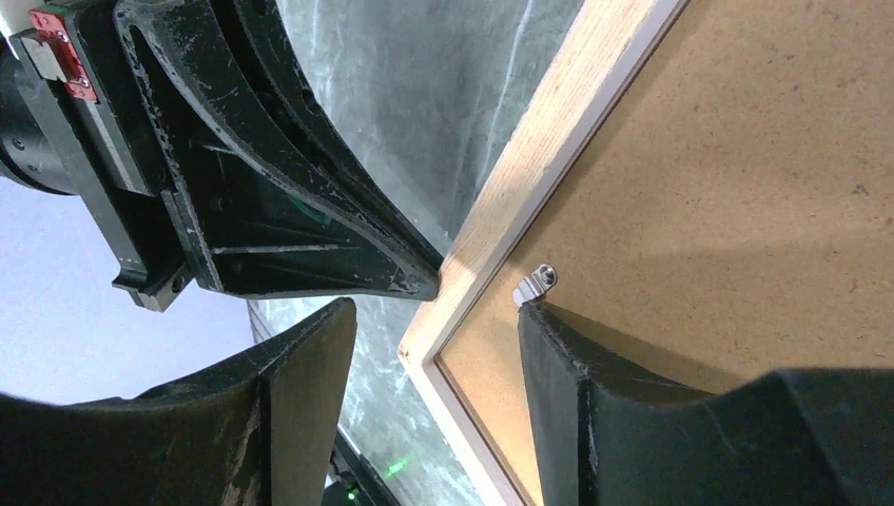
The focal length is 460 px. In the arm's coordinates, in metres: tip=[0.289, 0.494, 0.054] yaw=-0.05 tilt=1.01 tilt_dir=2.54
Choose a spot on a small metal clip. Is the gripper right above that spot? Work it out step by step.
Small metal clip: at (535, 285)
Going straight down, the gripper lands at: (491, 288)
Offset right in the picture ≈ 0.018 m
Offset up in the picture ≈ 0.008 m
Picture right, in the arm's axes = (cos(yaw), sin(yaw)) = (cos(-0.05), sin(-0.05)) = (0.999, -0.050)
Picture up, in the arm's axes = (-sin(yaw), cos(yaw)) = (0.050, 0.999)
Move = offset right × picture right + offset up × picture up = 0.018 × (0.999, -0.050) + 0.008 × (0.050, 0.999) = (0.018, 0.007) m
Goal = tip + move = (0.289, 0.494) + (0.018, 0.007) = (0.307, 0.501) m
Length of the move = √(0.018² + 0.007²) = 0.019 m
Lined up (within 0.02 m)? 0.019 < 0.02, so yes
